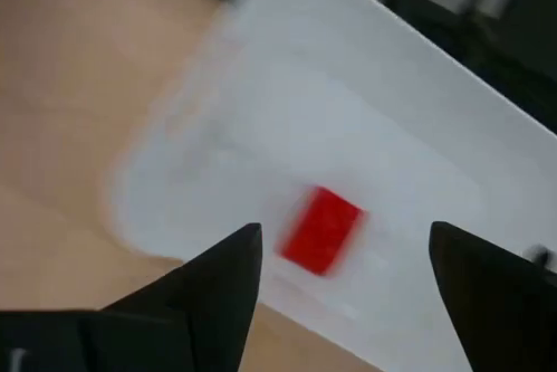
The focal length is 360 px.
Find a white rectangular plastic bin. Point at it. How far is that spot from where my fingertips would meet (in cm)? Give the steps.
Where the fingertips would meet: at (343, 237), depth ~ 10.9 cm
White rectangular plastic bin: at (487, 140), depth ~ 24.3 cm
Forward = object depth - fingertip depth = 24.3 - 10.9 = 13.4 cm
Right of the fingertips ~ 11.1 cm
Down from the fingertips ~ -4.3 cm
Straight-line distance = sqrt(forward**2 + right**2 + down**2) = sqrt(13.4**2 + 11.1**2 + (-4.3)**2) = 17.9 cm
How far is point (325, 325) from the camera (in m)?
0.22
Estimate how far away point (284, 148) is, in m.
0.22
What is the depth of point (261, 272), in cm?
21.7
